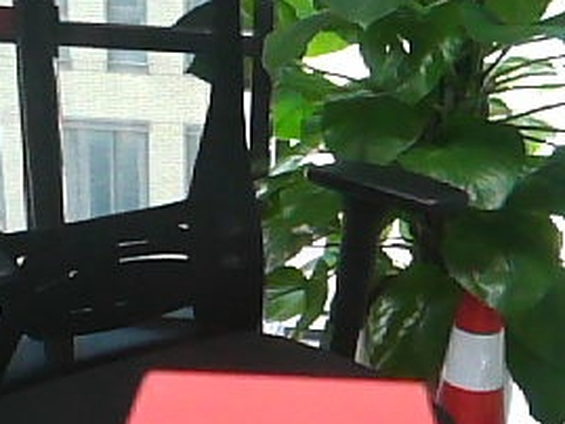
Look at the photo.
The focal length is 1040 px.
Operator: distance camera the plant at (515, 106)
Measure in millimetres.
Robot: 1647 mm
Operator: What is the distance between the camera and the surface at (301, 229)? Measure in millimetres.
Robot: 1473 mm
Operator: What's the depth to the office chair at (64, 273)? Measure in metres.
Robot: 1.297 m
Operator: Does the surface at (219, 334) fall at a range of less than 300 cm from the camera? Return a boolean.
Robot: true
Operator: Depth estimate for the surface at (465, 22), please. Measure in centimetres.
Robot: 136.8 cm
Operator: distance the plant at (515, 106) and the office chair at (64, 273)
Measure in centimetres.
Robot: 76.9 cm
